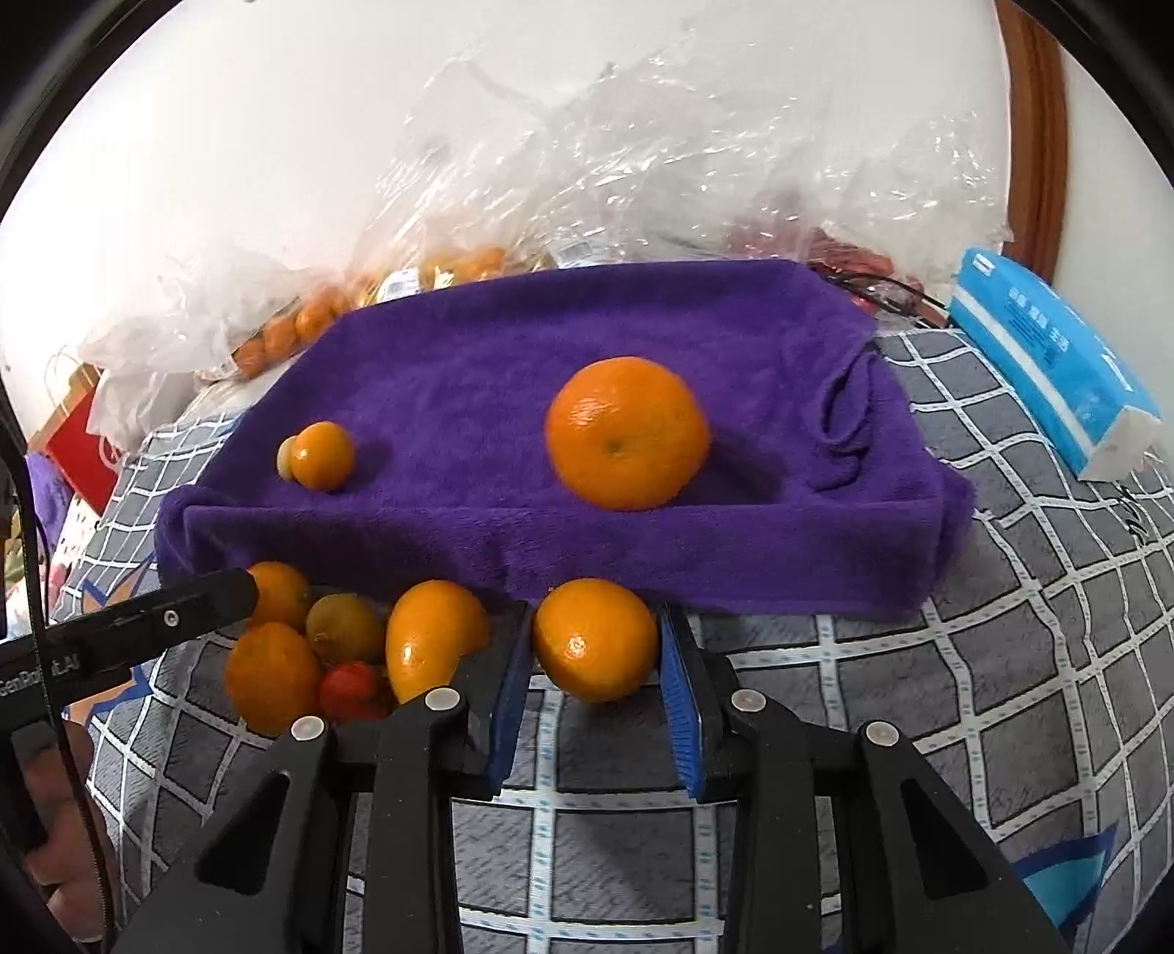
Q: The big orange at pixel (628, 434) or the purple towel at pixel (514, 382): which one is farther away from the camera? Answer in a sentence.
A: From the camera's viewpoint, the farther of the big orange at pixel (628, 434) and the purple towel at pixel (514, 382) is the purple towel.
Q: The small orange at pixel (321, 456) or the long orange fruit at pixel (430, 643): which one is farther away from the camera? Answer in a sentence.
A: From the camera's viewpoint, the farther of the small orange at pixel (321, 456) and the long orange fruit at pixel (430, 643) is the small orange.
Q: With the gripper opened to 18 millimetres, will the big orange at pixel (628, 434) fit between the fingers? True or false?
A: False
